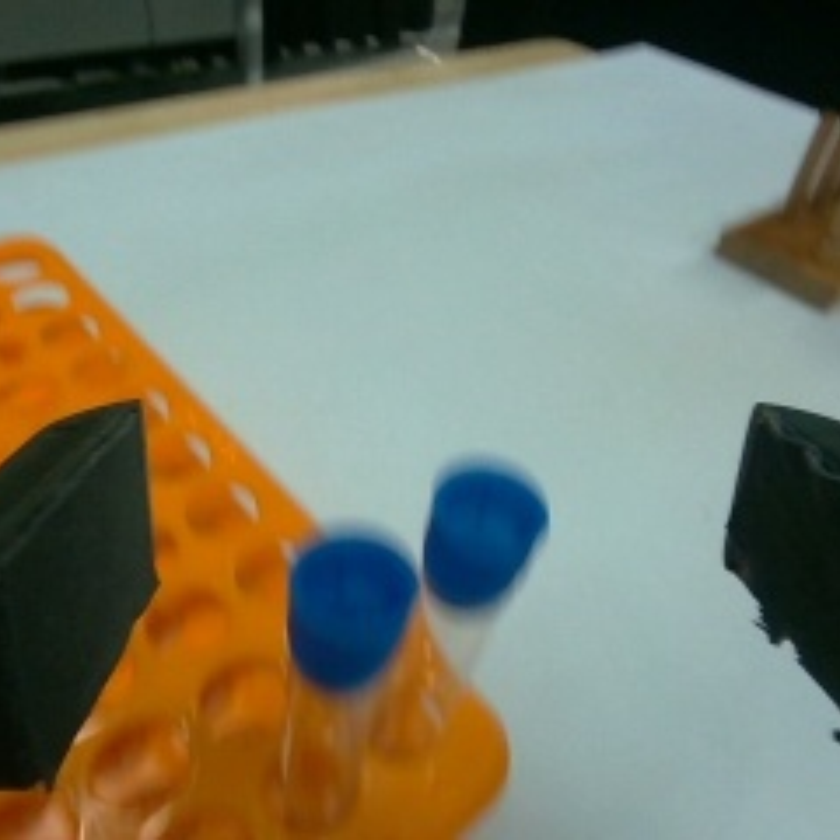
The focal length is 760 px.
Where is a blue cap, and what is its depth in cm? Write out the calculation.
Location: (351, 586)
Opposite edges: (351, 537), (351, 687)
Size in pixels = 687 - 537 = 150 px
True size: about 1.9 cm
Depth = focal length * true size / size in pixels = 760 * 1.9 / 150 = 9.6 cm
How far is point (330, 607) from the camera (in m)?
0.092
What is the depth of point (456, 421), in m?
0.294
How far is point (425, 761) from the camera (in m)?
0.148
